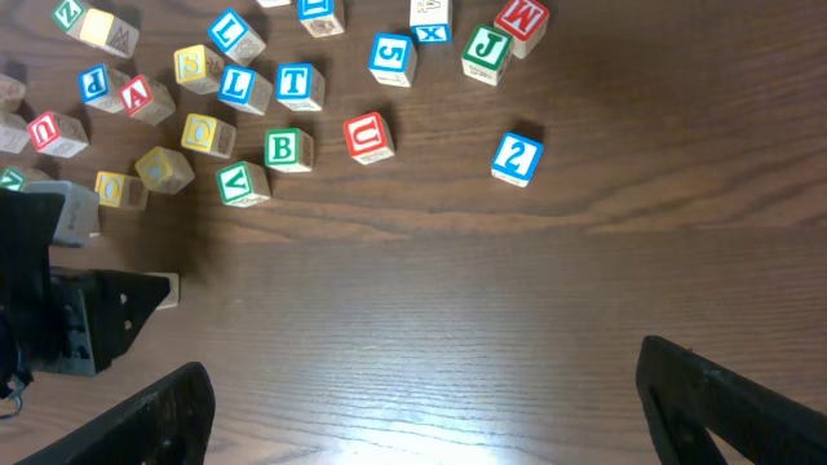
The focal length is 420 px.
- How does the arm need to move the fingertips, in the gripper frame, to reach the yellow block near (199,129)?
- The fingertips need to go 18.3 centimetres left, 0.1 centimetres up and 29.0 centimetres forward.
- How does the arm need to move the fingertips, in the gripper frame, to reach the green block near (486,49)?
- The fingertips need to go 5.6 centimetres right, 6.4 centimetres up and 27.1 centimetres forward.
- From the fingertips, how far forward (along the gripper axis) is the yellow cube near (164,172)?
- The yellow cube near (164,172) is 28.0 centimetres ahead.
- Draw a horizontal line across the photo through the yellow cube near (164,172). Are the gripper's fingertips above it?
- No.
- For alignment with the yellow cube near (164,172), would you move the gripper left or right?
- Left!
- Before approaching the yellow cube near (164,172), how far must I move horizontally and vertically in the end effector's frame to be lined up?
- To center the yellow cube near (164,172) on the tool axis, the gripper moves 21.6 centimetres left and 3.4 centimetres down.
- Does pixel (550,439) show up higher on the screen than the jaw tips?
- No.
